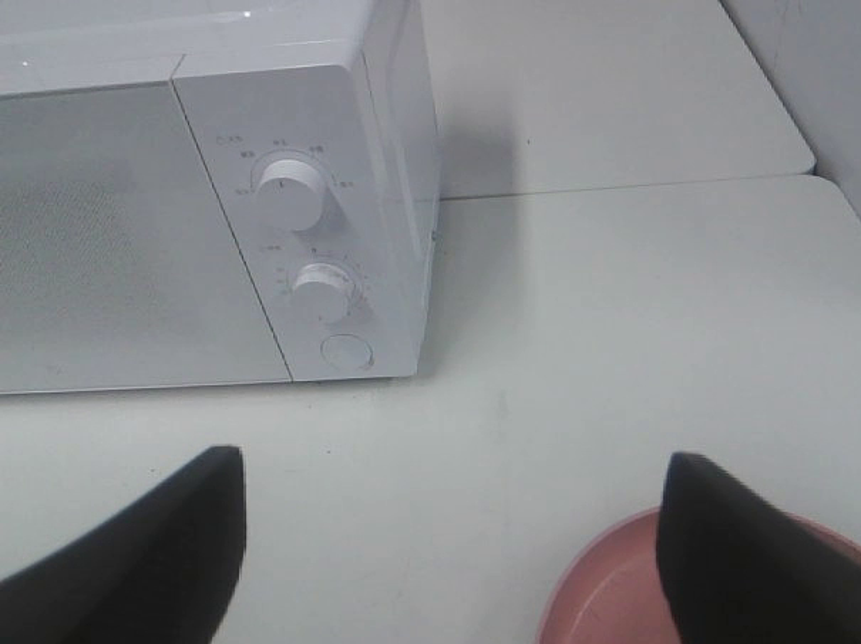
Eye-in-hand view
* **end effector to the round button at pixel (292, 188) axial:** 278 millimeters
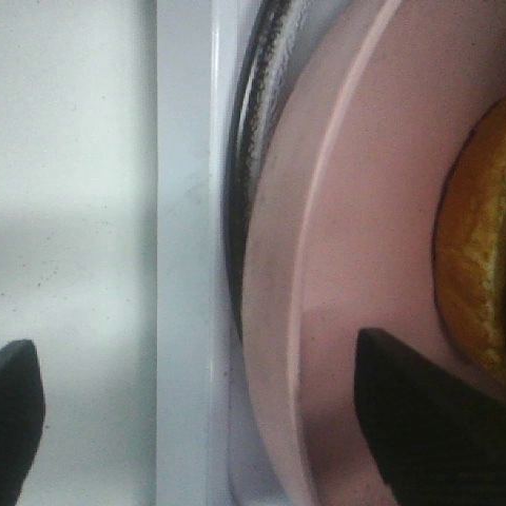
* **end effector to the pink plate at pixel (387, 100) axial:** 59 millimeters
